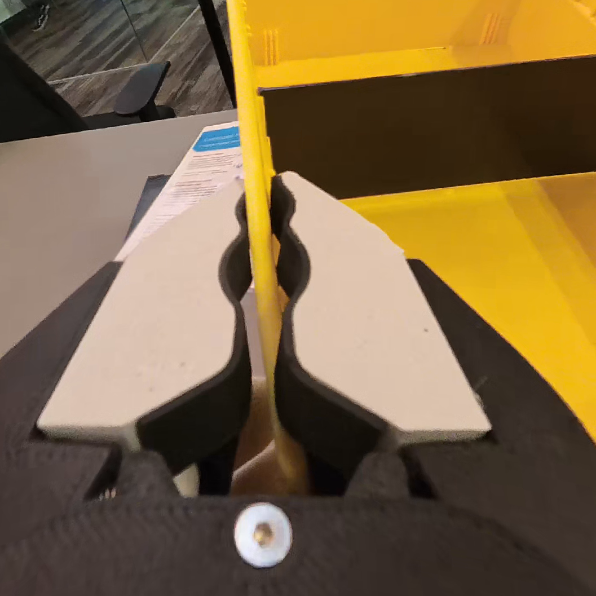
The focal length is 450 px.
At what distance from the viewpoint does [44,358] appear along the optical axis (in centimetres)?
7.3

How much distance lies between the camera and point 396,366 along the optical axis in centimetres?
7.6

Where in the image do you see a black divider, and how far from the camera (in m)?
[475, 124], 0.189 m

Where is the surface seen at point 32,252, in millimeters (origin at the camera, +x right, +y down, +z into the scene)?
(-323, -59, 529)

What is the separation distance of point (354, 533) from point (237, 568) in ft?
0.042

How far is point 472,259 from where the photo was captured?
0.689ft

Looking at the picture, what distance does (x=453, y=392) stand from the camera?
0.073 meters

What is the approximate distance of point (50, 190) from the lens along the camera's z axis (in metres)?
0.626

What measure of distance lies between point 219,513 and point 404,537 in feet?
0.066

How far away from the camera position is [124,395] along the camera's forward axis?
0.070m

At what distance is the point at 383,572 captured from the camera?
53mm

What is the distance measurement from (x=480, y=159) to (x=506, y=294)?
0.062 meters

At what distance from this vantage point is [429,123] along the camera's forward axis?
7.29 inches

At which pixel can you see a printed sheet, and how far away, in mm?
(199, 182), 478 mm

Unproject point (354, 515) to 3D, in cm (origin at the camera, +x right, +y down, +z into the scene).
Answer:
(0.6, 2.3, 5.6)

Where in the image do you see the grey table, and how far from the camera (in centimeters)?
(53, 194), 61.8 centimeters
